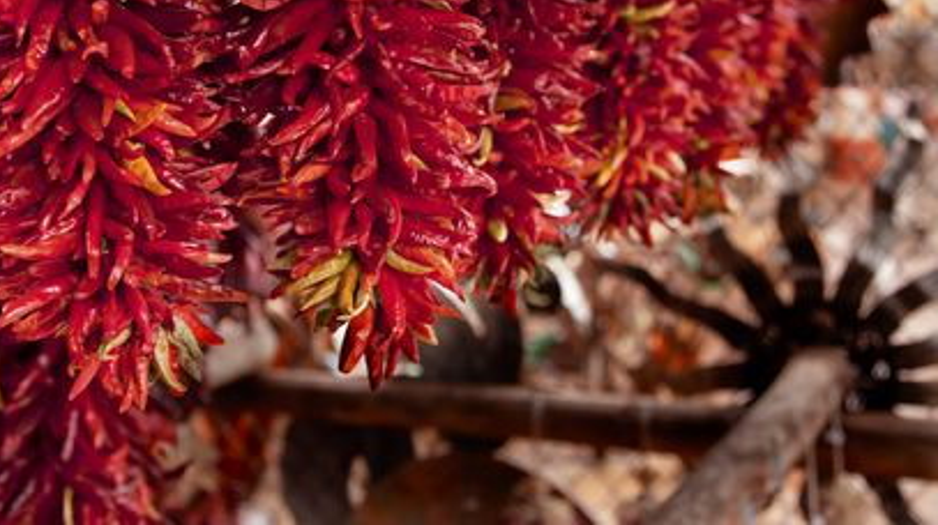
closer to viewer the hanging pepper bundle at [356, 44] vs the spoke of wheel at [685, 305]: the hanging pepper bundle
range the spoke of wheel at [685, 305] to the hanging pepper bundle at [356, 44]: 205 cm
